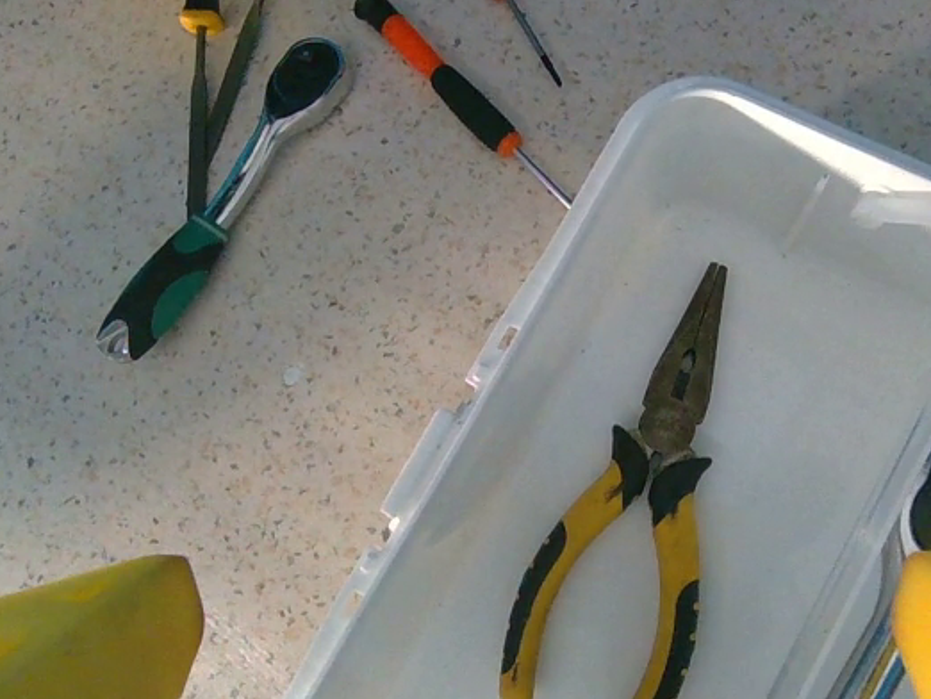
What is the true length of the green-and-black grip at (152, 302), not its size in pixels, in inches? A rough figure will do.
It measures roughly 2 inches.
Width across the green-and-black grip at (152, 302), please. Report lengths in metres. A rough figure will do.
Looks like 0.02 metres.
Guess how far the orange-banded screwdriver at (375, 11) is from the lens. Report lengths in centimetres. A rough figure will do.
Its depth is about 29 centimetres.
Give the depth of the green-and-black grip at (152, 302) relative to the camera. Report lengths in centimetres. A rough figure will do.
Around 27 centimetres.
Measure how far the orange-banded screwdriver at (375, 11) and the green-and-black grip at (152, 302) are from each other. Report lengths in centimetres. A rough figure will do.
That's roughly 15 centimetres.
